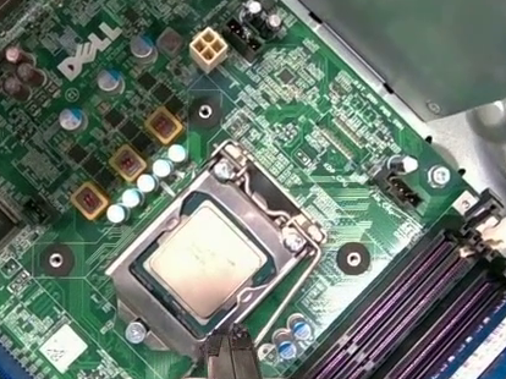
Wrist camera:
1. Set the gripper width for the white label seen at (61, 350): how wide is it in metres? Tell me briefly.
0.013 metres
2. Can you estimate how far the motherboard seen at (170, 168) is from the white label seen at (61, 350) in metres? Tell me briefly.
Just about 0.075 metres.
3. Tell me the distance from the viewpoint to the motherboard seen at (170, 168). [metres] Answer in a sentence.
The camera is 0.170 metres from the motherboard seen at (170, 168).
